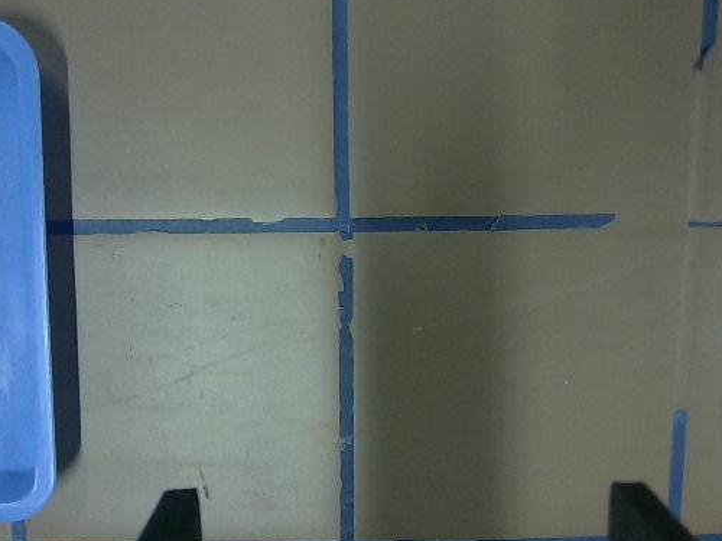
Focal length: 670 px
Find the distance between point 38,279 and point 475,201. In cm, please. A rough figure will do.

29 cm

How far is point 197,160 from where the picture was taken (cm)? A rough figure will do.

45 cm

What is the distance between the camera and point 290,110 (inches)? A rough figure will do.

18 in

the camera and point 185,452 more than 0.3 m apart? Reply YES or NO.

YES

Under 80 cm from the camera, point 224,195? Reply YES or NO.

YES

